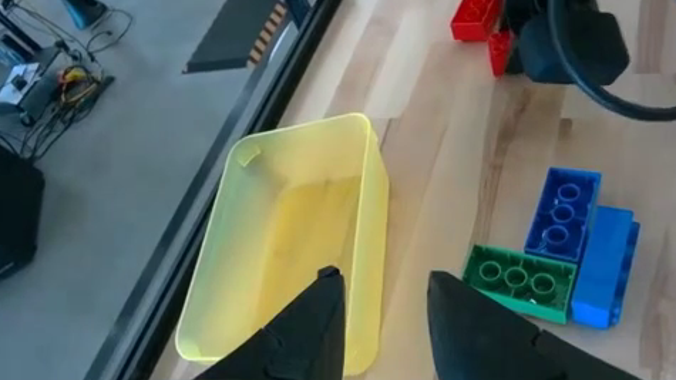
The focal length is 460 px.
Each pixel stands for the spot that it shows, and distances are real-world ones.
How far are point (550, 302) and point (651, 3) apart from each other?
279 mm

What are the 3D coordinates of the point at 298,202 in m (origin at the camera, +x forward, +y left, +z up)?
(0.411, 0.035, -0.012)

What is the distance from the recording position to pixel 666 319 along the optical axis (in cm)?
24.9

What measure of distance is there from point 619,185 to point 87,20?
12.407 feet

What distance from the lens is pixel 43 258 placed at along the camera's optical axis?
2.054 m

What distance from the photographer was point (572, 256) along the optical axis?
0.877ft

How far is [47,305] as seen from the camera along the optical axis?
73.45 inches

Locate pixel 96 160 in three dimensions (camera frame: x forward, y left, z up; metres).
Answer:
(2.328, 1.213, 0.148)

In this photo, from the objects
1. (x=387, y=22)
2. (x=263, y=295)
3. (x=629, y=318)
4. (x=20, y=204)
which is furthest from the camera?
(x=20, y=204)

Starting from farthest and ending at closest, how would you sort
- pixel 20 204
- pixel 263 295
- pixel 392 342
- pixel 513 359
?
pixel 20 204 > pixel 263 295 > pixel 392 342 > pixel 513 359

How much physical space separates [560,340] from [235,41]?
2.497 m

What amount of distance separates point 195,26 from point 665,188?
9.065 feet

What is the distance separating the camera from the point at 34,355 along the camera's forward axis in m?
1.733

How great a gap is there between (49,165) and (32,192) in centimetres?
25.2

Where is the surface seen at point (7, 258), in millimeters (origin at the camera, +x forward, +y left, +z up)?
(2014, 1448, -301)

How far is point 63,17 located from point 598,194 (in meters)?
4.073

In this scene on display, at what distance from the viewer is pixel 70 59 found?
9.641 feet

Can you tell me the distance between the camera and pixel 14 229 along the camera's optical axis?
6.789 ft

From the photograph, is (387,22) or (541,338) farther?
(387,22)

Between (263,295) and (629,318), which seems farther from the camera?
(263,295)

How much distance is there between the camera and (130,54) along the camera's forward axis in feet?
9.269

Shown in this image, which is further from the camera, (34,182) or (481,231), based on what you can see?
(34,182)

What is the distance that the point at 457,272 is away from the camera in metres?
0.316
